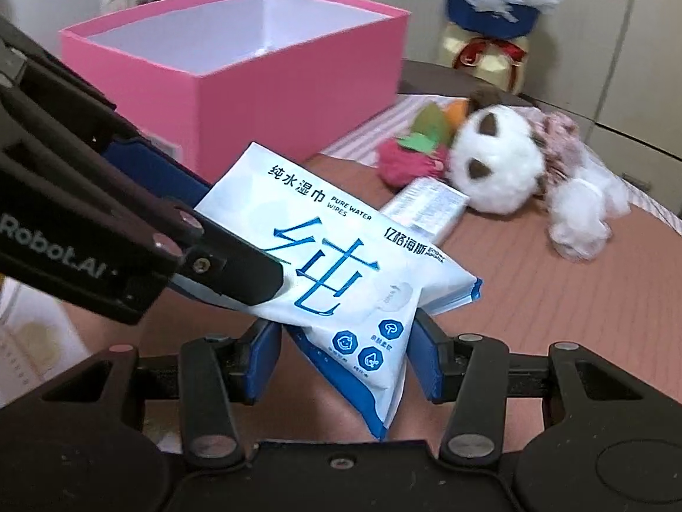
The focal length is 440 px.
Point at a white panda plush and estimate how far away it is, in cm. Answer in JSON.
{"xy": [496, 162], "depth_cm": 30.8}
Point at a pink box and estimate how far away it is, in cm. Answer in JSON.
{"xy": [281, 66], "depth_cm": 28.4}
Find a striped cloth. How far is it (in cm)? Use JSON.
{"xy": [356, 146], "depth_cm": 40.5}
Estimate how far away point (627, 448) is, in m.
0.048
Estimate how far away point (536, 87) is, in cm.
99.0
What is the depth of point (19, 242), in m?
0.064
